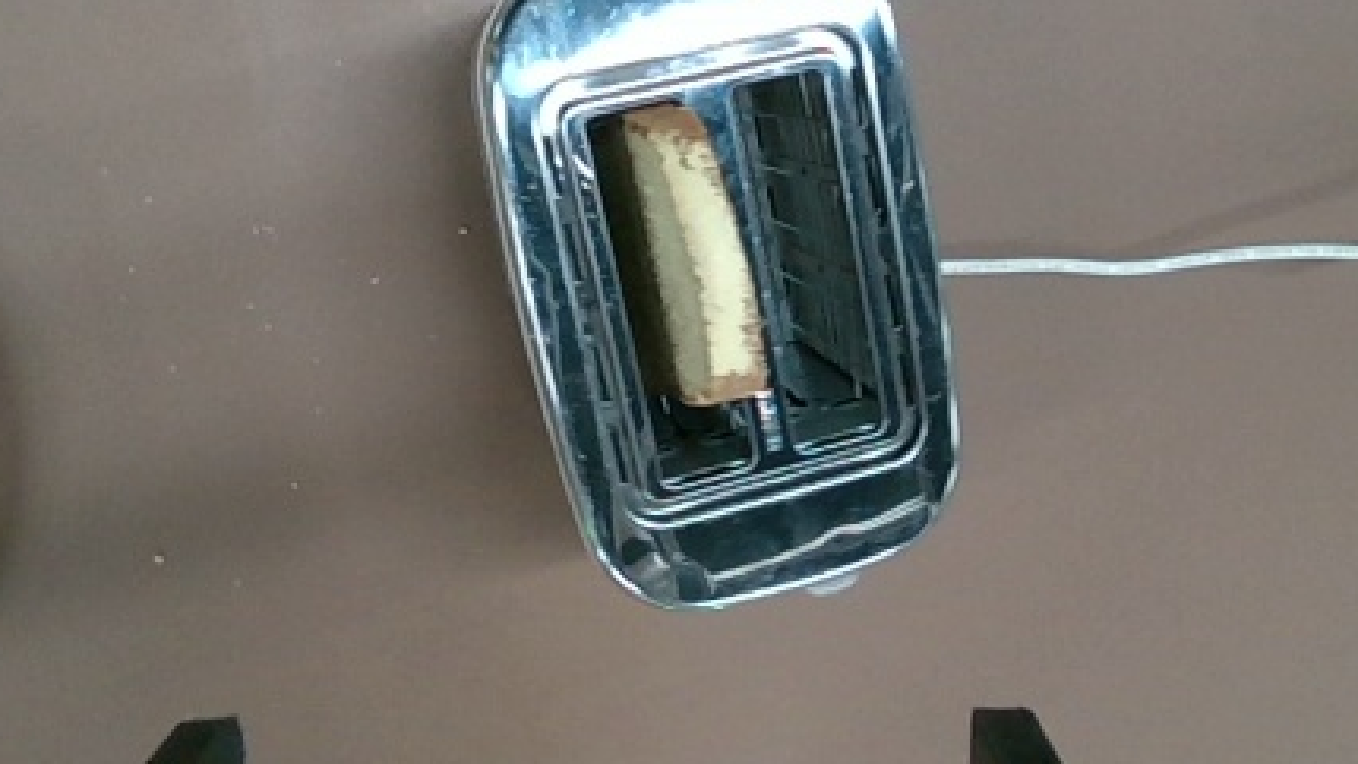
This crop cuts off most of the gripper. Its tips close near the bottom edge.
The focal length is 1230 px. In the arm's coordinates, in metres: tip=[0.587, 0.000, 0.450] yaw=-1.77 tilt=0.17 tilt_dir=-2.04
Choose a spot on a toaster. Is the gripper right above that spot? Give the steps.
Toaster: at (727, 269)
Where the gripper would land: (527, 338)
Gap right in the picture ≈ 0.064 m
Gap up in the picture ≈ 0.027 m
Picture right, in the arm's axes = (cos(yaw), sin(yaw)) = (cos(-1.77), sin(-1.77)) = (-0.198, -0.980)
Picture up, in the arm's axes = (-sin(yaw), cos(yaw)) = (0.980, -0.198)
Move = gap right × picture right + gap up × picture up = 0.064 × (-0.198, -0.980) + 0.027 × (0.980, -0.198) = (0.014, -0.068) m
New position = tip + move = (0.587, 0.000) + (0.014, -0.068) = (0.601, -0.068) m
Length of the move = √(0.014² + (-0.068)²) = 0.069 m
Lined up (within 0.02 m)? 0.069 ≥ 0.02, so no
